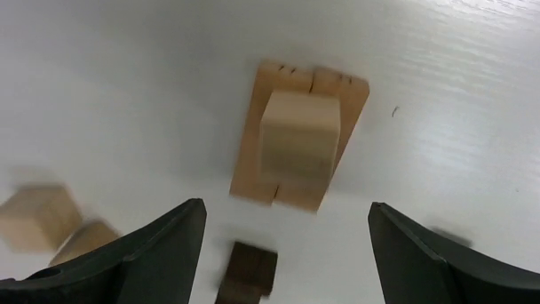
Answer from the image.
How far is the notched dark block seen at 251,268 beyond where the jaws currently end, along the gripper axis? Answer in a sentence. Along the gripper's pointing direction, the notched dark block seen at 251,268 lies ahead of the fingertips by 8 millimetres.
The gripper tips — how far from the light tan wood cube seen at 40,215? Answer in a sentence. The light tan wood cube seen at 40,215 lies roughly 151 millimetres from the fingertips.
From the jaws, how far left or right is the notched dark block seen at 251,268? Answer in a sentence. Seen from the wrist camera, the notched dark block seen at 251,268 is offset from the fingertips by 21 millimetres left.
